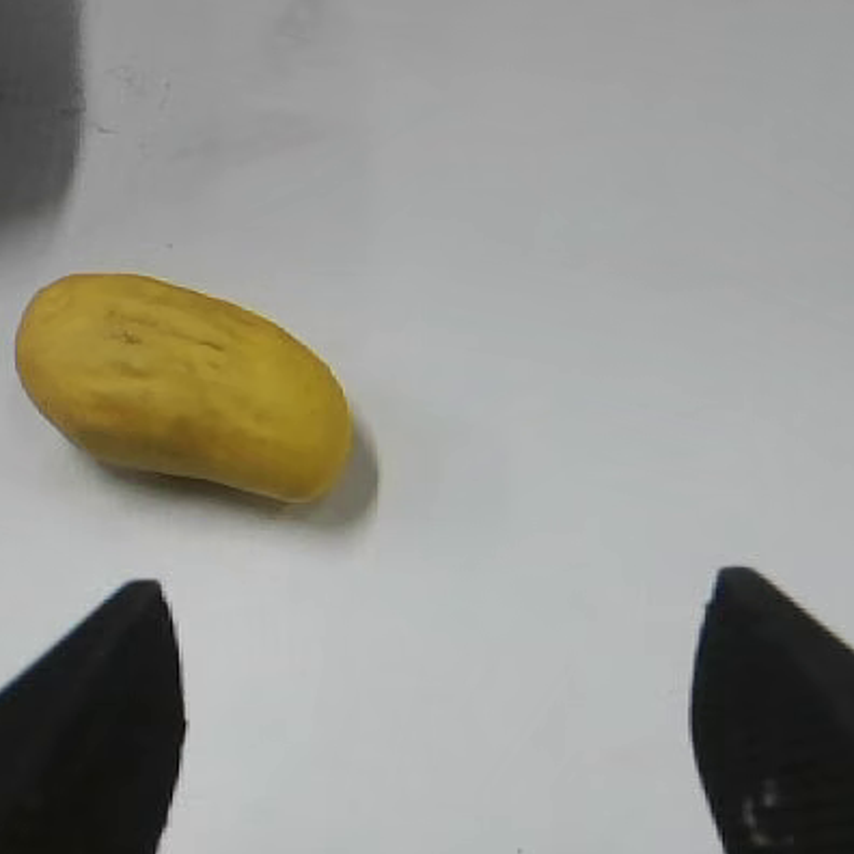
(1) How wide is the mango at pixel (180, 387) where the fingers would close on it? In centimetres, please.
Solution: 5.8 cm
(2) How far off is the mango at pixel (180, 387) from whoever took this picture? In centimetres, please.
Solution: 31.5 cm
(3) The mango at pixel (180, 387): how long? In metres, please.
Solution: 0.105 m
